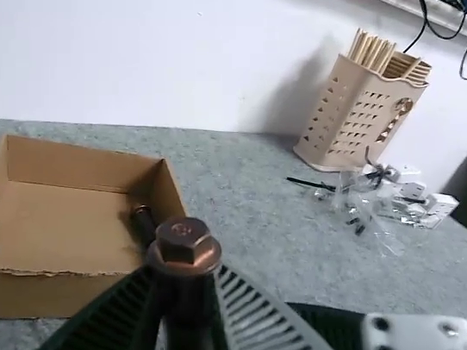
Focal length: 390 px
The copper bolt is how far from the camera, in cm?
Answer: 11.2 centimetres or so.
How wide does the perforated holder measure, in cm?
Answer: I'd say 13.3 centimetres.
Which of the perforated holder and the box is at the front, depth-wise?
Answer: It's the box.
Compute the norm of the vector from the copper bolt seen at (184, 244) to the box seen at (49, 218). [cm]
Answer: Somewhere around 24.2 centimetres.
